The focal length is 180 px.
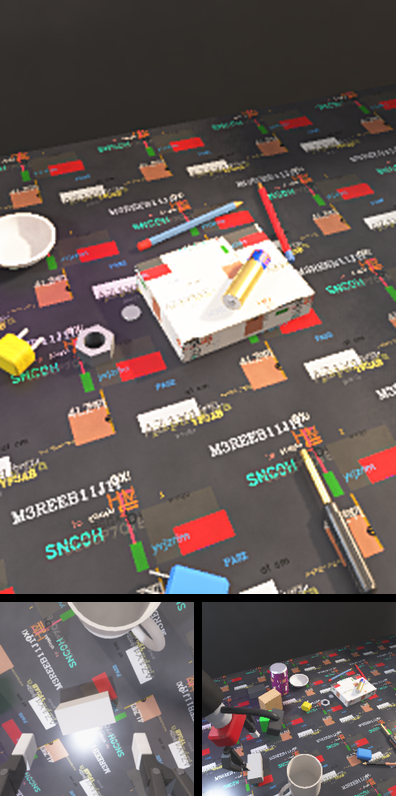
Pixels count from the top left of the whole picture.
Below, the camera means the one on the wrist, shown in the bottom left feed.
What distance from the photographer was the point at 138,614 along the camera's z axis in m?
0.231

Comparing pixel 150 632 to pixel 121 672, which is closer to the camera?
pixel 150 632

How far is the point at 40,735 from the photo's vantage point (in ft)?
0.937

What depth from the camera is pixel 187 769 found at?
0.295 m

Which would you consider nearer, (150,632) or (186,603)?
(150,632)

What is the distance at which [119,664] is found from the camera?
25.2 cm

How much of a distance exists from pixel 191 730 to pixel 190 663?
0.104 m

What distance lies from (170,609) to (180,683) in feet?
0.330

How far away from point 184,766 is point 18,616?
1.117ft

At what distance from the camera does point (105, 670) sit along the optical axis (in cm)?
25.5

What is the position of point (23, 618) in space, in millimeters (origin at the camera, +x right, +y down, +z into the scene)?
(-100, -109, 240)

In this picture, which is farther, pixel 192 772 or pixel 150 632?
pixel 192 772

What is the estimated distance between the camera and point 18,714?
0.277 m

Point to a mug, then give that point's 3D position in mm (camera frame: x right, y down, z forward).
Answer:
(120, 618), at (30, -106, 233)

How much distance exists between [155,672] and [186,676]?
0.044 metres

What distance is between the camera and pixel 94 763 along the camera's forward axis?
0.296m

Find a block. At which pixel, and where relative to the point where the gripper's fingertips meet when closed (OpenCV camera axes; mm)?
[85,713], offset (-5, -16, 90)

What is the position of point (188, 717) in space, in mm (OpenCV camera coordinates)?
(140, 29, 271)

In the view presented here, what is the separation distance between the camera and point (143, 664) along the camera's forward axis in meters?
0.251
